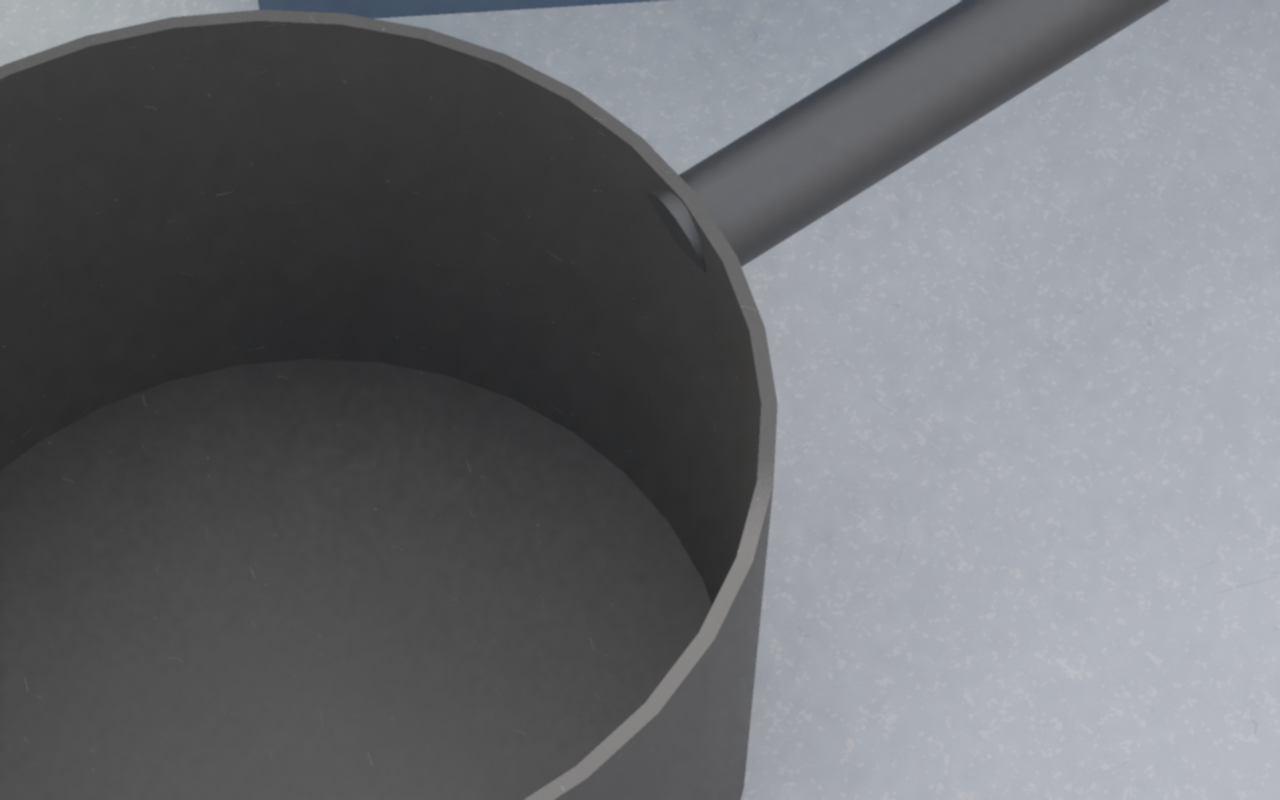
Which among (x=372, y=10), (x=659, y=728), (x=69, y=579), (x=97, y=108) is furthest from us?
(x=372, y=10)

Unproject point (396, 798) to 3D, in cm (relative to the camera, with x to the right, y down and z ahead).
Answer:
(-5.1, 8.3, 64.8)

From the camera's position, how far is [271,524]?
68.8cm

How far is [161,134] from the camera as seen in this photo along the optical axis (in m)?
0.648

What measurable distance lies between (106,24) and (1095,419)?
267 mm

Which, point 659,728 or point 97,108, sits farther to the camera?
point 97,108

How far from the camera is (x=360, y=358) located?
71.3 centimetres

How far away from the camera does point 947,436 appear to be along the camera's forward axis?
70.6 cm

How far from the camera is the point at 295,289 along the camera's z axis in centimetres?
69.4

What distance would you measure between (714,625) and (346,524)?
0.165 m

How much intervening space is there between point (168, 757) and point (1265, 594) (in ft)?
0.786

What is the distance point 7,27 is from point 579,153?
219mm

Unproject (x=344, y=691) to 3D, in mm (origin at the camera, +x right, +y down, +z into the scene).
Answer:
(-63, 62, 663)

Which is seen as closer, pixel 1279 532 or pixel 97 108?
pixel 97 108

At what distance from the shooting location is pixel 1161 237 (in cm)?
73.8

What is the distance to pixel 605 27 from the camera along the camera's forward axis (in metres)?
0.778

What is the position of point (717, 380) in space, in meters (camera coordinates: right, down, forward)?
(0.015, -0.004, 0.618)

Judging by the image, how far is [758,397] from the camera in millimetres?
574

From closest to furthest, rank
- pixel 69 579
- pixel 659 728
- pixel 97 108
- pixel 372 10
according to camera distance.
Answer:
1. pixel 659 728
2. pixel 97 108
3. pixel 69 579
4. pixel 372 10

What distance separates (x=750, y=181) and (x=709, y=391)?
0.049 metres

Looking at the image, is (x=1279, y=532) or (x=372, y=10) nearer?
(x=1279, y=532)

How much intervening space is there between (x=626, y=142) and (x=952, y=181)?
0.162m

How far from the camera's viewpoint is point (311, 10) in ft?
2.548
